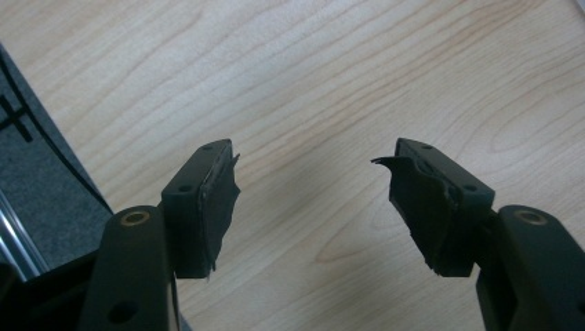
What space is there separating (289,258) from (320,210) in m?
0.03

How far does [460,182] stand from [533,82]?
100 millimetres

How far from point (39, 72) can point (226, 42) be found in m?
0.09

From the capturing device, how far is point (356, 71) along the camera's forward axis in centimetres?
13.9

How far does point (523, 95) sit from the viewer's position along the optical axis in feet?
0.45

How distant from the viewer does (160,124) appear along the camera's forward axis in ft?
0.47

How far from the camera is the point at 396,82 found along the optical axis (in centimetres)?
13.9

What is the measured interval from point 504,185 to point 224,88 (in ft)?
0.46

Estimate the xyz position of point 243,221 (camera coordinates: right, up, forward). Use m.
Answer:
(-0.023, -0.027, 0.143)

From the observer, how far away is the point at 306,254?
0.14 metres

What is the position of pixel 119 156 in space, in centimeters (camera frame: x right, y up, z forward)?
(-8.3, 0.4, 14.4)

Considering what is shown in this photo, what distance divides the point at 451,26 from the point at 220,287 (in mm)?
164

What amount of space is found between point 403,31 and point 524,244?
0.11m

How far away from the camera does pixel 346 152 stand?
14.0 cm

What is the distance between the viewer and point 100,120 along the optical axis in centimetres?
14.4

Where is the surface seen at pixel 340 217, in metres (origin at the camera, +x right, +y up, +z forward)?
(0.023, -0.025, 0.141)

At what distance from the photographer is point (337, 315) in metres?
0.14

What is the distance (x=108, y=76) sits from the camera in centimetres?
14.3
